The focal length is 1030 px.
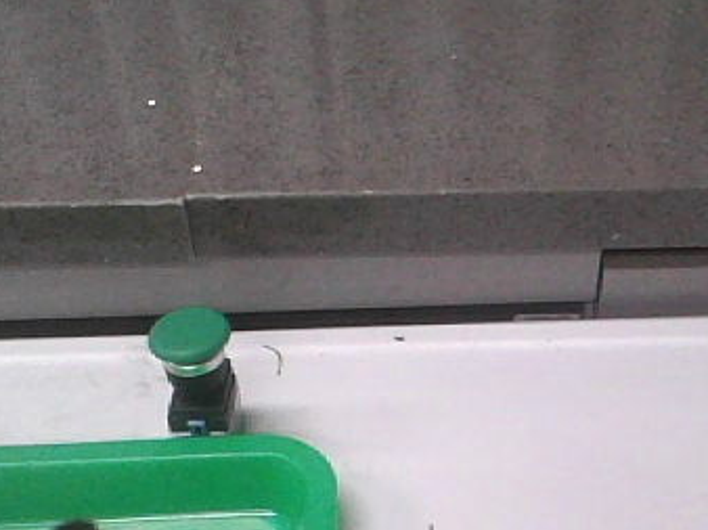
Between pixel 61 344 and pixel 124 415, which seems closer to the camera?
pixel 124 415

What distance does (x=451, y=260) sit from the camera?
1.897 ft

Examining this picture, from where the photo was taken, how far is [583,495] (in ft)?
1.60

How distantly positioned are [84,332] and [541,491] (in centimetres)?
28.5

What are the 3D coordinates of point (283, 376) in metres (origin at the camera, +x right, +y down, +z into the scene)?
(-0.039, 0.062, 0.572)

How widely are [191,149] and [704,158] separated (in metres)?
0.28

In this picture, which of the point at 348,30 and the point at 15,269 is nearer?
the point at 15,269

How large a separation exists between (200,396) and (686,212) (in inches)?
10.65

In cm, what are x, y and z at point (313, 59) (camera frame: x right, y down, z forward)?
(-2.6, -13.4, 68.4)

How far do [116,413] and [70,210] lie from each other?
0.361 ft

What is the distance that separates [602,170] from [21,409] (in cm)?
33.7

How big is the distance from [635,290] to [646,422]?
9.3 cm

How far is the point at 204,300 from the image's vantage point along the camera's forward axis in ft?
1.98

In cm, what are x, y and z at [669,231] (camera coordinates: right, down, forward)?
(17.0, -1.8, 55.0)

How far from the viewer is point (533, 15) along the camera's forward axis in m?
0.73

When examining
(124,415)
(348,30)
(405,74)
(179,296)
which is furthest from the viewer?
(348,30)

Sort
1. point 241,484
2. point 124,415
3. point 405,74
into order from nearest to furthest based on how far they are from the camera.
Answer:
point 241,484 < point 124,415 < point 405,74

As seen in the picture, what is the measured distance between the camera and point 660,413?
1.740ft

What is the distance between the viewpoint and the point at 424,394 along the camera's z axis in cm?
55.3

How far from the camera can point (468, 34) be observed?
70.5cm

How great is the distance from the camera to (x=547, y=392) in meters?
0.55

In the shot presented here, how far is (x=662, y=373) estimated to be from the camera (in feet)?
1.82

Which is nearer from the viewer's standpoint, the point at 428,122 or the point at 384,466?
the point at 384,466
